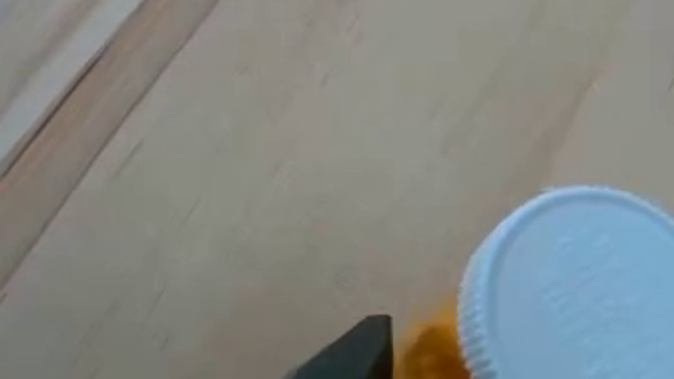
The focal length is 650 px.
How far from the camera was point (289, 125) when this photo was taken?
0.14 meters

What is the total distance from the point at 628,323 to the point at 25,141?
11.7 centimetres

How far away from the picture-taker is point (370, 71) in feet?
0.47

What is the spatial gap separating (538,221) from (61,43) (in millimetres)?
113

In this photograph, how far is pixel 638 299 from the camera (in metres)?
0.06

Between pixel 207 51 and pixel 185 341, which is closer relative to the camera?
pixel 185 341

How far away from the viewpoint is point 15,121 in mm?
135

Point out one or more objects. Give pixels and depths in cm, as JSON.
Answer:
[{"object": "orange medicine bottle", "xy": [436, 373], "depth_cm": 11.1}, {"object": "white cap", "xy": [590, 321], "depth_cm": 5.8}]

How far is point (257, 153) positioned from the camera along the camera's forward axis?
136mm

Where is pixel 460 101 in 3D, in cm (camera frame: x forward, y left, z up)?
(14.3, -2.8, 1.9)

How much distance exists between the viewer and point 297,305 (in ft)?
0.41

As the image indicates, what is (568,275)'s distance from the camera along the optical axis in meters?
0.06

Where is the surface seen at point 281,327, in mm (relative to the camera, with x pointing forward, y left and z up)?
(125, 10, -26)

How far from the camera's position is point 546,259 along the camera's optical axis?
0.06 meters

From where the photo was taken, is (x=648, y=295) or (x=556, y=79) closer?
(x=648, y=295)

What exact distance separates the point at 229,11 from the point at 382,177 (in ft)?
0.16

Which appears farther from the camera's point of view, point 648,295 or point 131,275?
point 131,275

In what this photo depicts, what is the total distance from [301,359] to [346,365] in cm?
4.2
